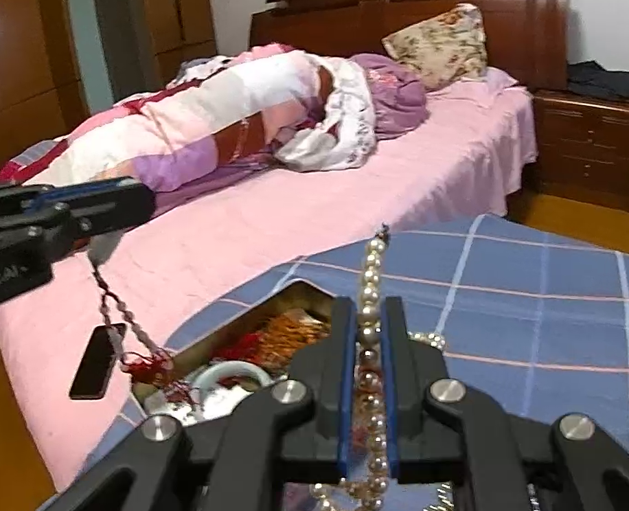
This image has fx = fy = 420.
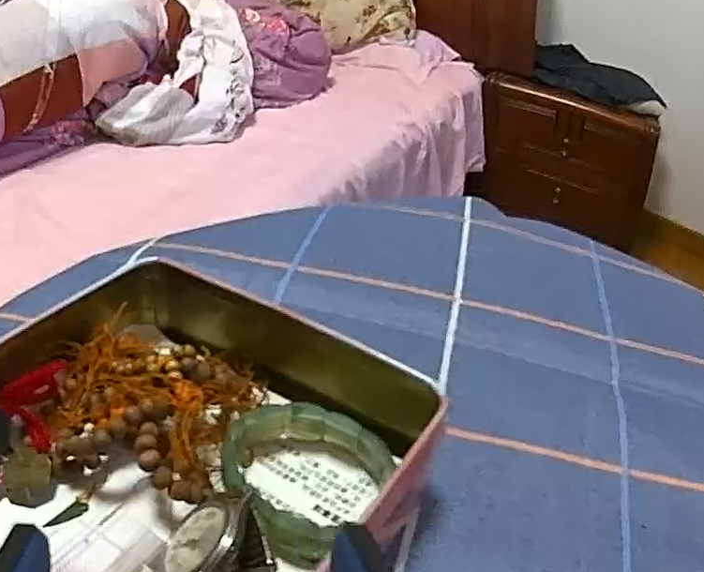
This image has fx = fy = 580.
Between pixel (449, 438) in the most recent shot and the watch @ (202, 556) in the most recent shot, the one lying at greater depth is pixel (449, 438) in the most recent shot.
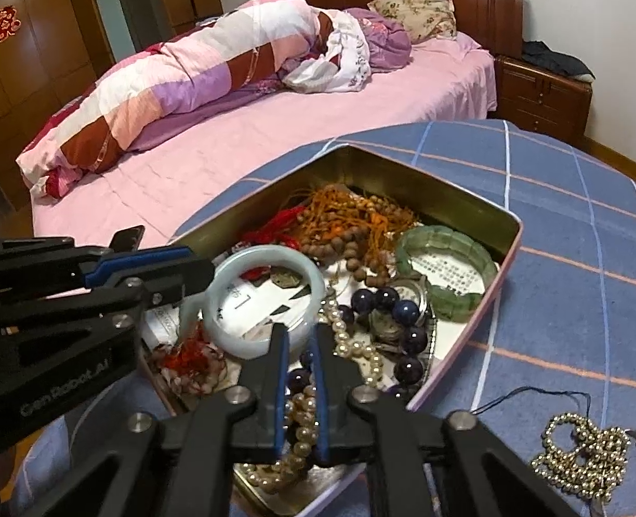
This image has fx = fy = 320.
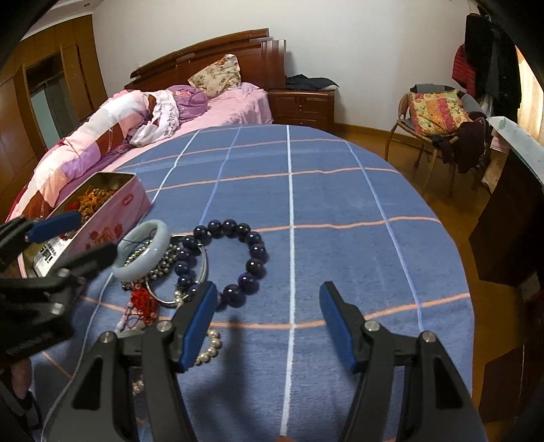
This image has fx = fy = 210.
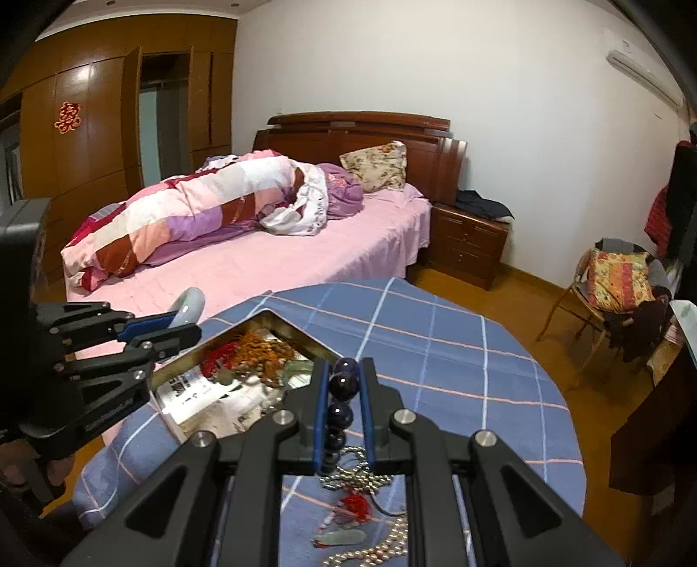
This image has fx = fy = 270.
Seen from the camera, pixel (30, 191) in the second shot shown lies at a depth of 76 cm.
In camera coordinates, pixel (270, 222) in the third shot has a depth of 21 cm.
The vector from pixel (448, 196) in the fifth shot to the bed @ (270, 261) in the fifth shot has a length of 137 cm.
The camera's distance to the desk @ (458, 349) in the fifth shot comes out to 37 cm.
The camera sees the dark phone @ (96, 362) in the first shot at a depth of 61 cm.
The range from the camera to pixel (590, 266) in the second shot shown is 35 cm.
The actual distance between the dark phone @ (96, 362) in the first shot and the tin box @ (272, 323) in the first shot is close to 40 cm.
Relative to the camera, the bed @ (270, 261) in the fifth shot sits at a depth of 87 cm.
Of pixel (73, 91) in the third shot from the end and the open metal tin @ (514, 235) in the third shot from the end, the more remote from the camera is pixel (73, 91) in the third shot from the end.
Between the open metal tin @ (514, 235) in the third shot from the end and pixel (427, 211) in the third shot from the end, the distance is 7 cm.
